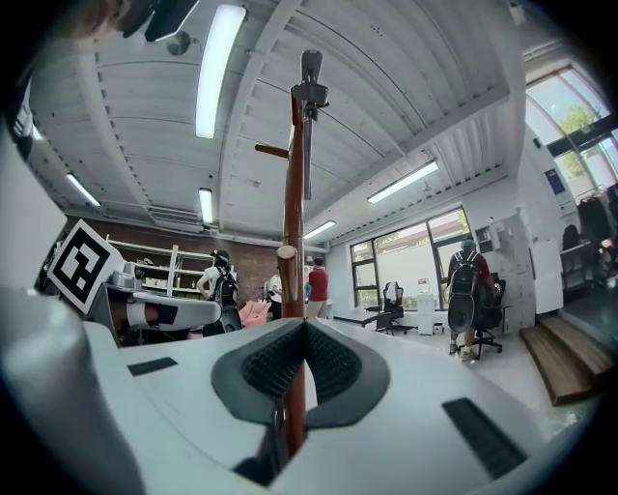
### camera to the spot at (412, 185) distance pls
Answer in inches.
Around 92.6in.

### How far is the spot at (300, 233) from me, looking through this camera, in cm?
Around 21.3cm.

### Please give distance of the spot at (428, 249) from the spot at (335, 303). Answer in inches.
Around 124.4in.

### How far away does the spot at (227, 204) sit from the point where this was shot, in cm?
Around 284.6cm.

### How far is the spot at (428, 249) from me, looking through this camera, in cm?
Around 280.3cm.

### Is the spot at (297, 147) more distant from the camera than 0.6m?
No.

